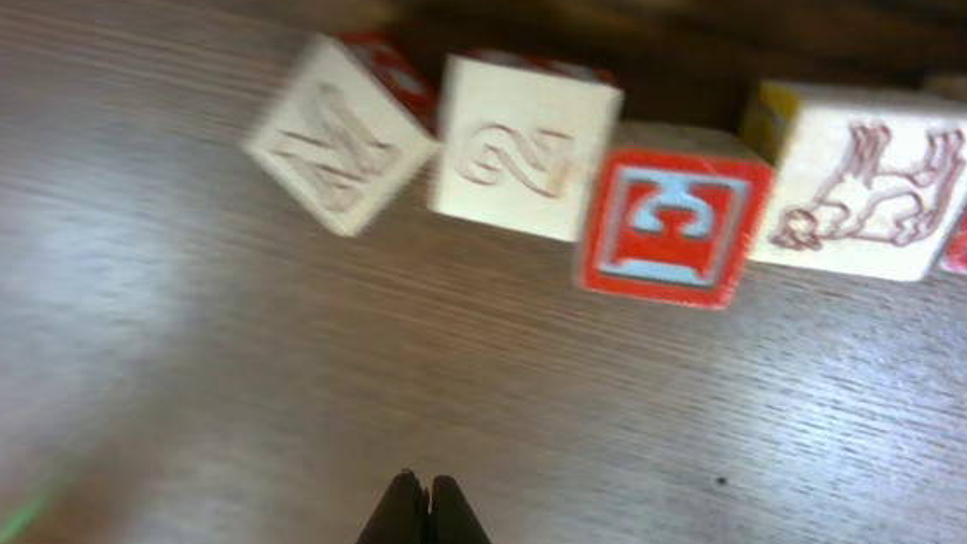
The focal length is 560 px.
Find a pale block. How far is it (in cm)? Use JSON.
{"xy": [527, 120], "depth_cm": 10.4}
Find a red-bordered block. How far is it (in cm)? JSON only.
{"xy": [962, 249], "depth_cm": 9.7}
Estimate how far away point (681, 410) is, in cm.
15.9
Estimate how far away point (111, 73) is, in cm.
15.2
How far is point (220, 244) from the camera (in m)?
0.17
